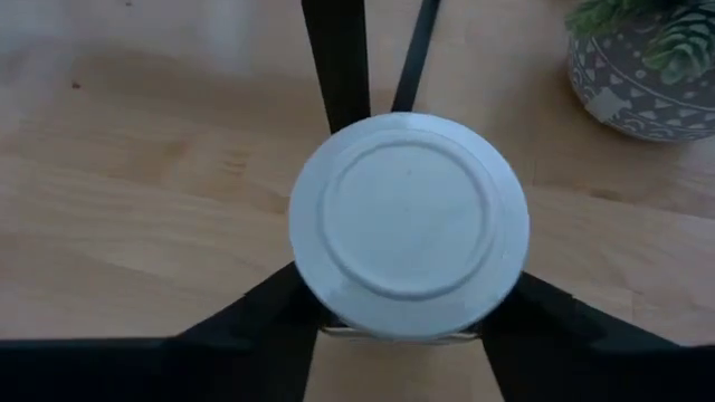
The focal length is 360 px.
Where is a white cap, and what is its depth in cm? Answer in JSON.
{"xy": [410, 216], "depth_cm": 6.9}
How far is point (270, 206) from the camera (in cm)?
18.8
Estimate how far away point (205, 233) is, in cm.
18.4
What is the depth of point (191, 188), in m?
0.194
